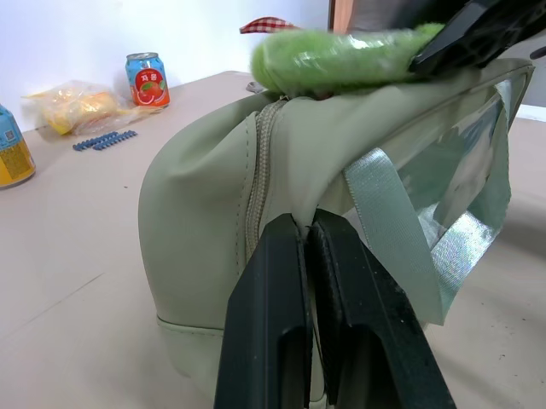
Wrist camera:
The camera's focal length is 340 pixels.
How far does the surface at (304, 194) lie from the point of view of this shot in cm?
9.9 cm

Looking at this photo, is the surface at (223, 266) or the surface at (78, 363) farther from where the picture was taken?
The surface at (78, 363)

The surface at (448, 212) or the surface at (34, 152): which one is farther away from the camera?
The surface at (34, 152)

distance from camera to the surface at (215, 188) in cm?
11.8 cm

